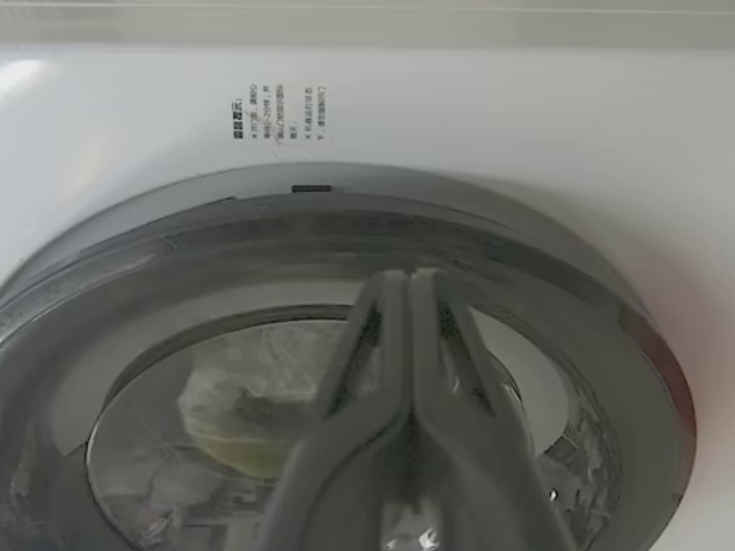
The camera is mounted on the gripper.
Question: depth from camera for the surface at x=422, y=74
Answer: 34.7 cm

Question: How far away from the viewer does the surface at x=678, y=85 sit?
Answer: 34.9 cm

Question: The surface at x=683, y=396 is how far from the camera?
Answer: 44.6 cm

